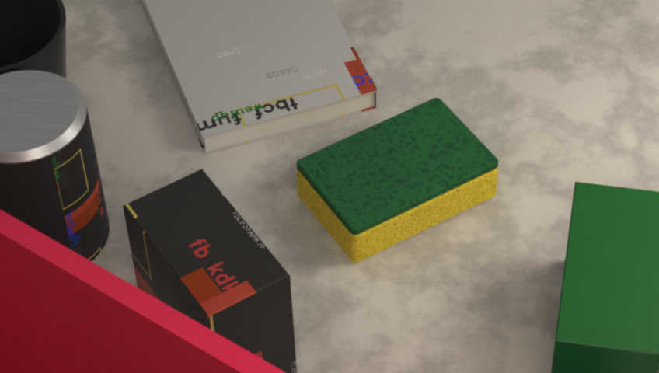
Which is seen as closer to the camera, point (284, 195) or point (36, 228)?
point (36, 228)

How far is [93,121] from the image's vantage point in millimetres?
1060

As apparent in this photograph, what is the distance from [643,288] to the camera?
0.862m

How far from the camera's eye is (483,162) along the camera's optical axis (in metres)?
0.980

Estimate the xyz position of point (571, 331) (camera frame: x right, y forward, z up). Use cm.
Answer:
(12.6, 84.3, -7.6)

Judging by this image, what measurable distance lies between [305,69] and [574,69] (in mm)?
181

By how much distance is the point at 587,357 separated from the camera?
2.772 ft

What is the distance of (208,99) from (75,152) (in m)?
0.158

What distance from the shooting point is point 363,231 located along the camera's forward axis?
0.951 m

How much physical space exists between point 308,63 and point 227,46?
0.057 meters

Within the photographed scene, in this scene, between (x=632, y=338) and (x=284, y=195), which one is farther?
(x=284, y=195)

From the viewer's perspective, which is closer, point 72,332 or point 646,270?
point 72,332

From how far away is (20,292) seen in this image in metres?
0.728

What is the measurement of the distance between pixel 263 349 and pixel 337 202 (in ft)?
0.418

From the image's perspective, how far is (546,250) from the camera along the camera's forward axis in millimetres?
973

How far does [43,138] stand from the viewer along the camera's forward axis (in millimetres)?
895

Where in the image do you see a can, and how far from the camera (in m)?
(50, 161), 0.896 m

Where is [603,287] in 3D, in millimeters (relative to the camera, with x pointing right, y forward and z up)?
(146, 863, -54)
